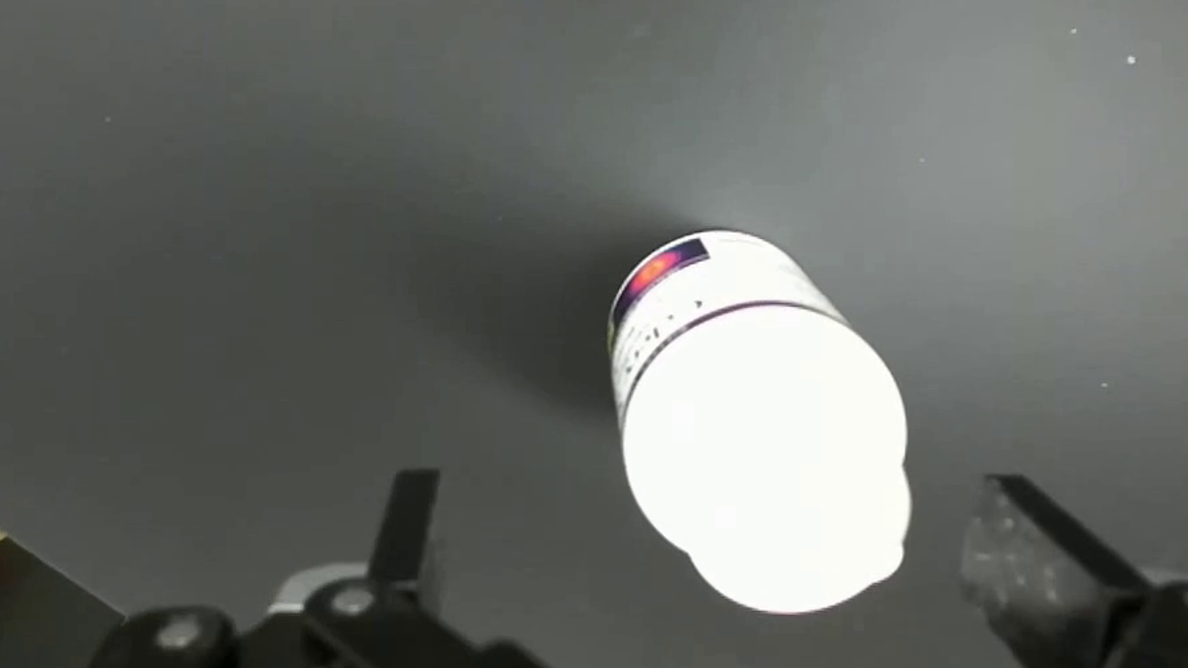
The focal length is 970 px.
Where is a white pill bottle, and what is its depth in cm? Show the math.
Pixel: (763, 418)
Endpoints: (622, 441), (901, 399)
Apparent size = √((901 - 622)² + (441 - 399)²) = 282 px
Physical size ≈ 5.4 cm
Depth = focal length · physical size / apparent size = 970 · 5.4 / 282 = 18.6 cm
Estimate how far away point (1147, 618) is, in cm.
11.2
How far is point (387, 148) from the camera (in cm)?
24.4
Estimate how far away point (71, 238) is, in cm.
25.5
